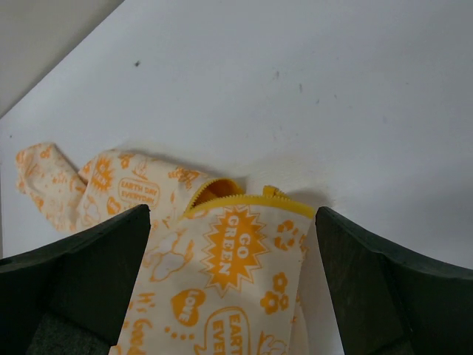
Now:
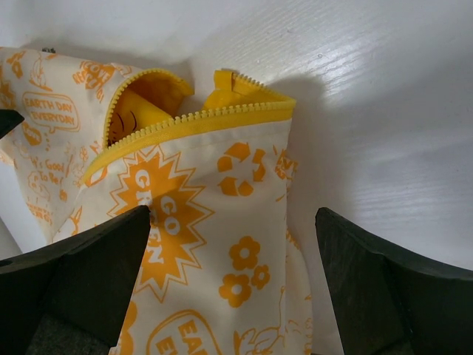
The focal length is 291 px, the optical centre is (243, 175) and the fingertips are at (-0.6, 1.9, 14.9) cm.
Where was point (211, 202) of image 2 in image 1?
[269, 245]
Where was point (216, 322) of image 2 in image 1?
[253, 320]
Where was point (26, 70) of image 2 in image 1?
[133, 165]
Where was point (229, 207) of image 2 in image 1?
[277, 252]
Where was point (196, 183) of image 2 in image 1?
[264, 232]
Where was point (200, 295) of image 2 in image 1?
[247, 300]
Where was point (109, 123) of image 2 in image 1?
[194, 203]
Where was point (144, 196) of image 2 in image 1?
[231, 230]
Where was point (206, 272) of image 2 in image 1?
[255, 286]
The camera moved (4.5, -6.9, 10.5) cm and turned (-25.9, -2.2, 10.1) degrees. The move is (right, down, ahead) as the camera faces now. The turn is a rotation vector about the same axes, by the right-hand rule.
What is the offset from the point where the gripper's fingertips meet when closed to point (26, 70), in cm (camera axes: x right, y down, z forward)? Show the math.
Same point in image 1: (133, 165)
Lens distortion: small
Without the rotation = (133, 165) rotated by (25.9, 2.2, -10.1) degrees = (122, 45)
Parallax in x = 122 − 26 = 96 px
Pixels from centre = 122 − 243 = -121 px
Depth = (focal length × move right − pixels from centre × move ahead) / parallax = (291 × 4.5 − (-121) × 10.5) / 96 = (1309.5 − (-1270.5)) / 96 = 2580 / 96 = 26.9 cm
Right of the camera ≈ -20.3 cm
Down from the camera ≈ -9.8 cm
From the fingertips = (right, down, depth) − fingertips = (-20.3, -9.8, 26.9) − (-0.6, 1.9, 14.9) = (-19.7, -11.7, 12.0) cm
Is that point where the fingertips would close? no
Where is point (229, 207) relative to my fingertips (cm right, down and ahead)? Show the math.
Same point in image 1: (277, 252)
Lens distortion: small
Without the rotation = (277, 252) rotated by (25.9, 2.2, -10.1) degrees = (289, 111)
Parallax in y = 111 − 207 = -96 px
Pixels from centre = 111 − 175 = -64 px
Depth = (focal length × move down − pixels from centre × move ahead) / parallax = (291 × (-6.9) − (-64) × 10.5) / (-96) = (-2007.9 − (-672)) / (-96) = -1335.9 / (-96) = 13.9 cm
Right of the camera = (x − centre x) × depth / focal length = (229 − 243) × 13.9 / 291 = -0.7 cm
Down from the camera = (y − centre y) × depth / focal length = (207 − 175) × 13.9 / 291 = 1.5 cm
From the fingertips = (right, down, depth) − fingertips = (-0.7, 1.5, 13.9) − (-0.6, 1.9, 14.9) = (-0.1, -0.4, -1.0) cm
Is that point where the fingertips would close? yes
